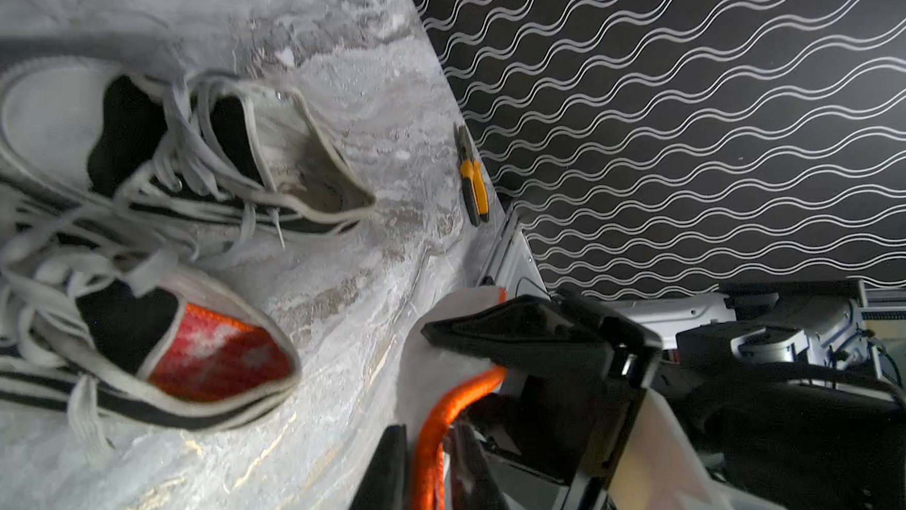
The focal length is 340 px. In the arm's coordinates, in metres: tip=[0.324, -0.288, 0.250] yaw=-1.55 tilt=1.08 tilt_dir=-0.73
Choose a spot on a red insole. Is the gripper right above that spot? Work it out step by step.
Red insole: at (219, 359)
Going straight down, the gripper lands at: (431, 444)
Error right in the picture ≈ 0.023 m, after correcting for the viewing angle (in raw pixels, the point is left of the landing spot)
Error up in the picture ≈ 0.014 m
Picture right, in the arm's axes = (cos(yaw), sin(yaw)) = (cos(-1.55), sin(-1.55)) = (0.021, -1.000)
Picture up, in the arm's axes = (-sin(yaw), cos(yaw)) = (1.000, 0.021)
Move = error right × picture right + error up × picture up = 0.023 × (0.021, -1.000) + 0.014 × (1.000, 0.021) = (0.014, -0.023) m
Target = tip + move = (0.324, -0.288) + (0.014, -0.023) = (0.338, -0.311) m
Distance to move = √(0.014² + (-0.023)²) = 0.027 m
Lined up (within 0.02 m)? 0.027 ≥ 0.02, so no
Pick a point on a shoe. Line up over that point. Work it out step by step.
Shoe: at (244, 135)
Going straight down, the gripper lands at: (431, 444)
Error right in the picture ≈ -0.003 m
Error up in the picture ≈ 0.140 m
Picture right, in the arm's axes = (cos(yaw), sin(yaw)) = (cos(-1.55), sin(-1.55)) = (0.021, -1.000)
Picture up, in the arm's axes = (-sin(yaw), cos(yaw)) = (1.000, 0.021)
Move = error right × picture right + error up × picture up = -0.003 × (0.021, -1.000) + 0.140 × (1.000, 0.021) = (0.140, 0.006) m
Target = tip + move = (0.324, -0.288) + (0.140, 0.006) = (0.464, -0.282) m
Distance to move = √(0.140² + 0.006²) = 0.140 m
Lined up before the move (within 0.02 m)? 0.140 ≥ 0.02, so no
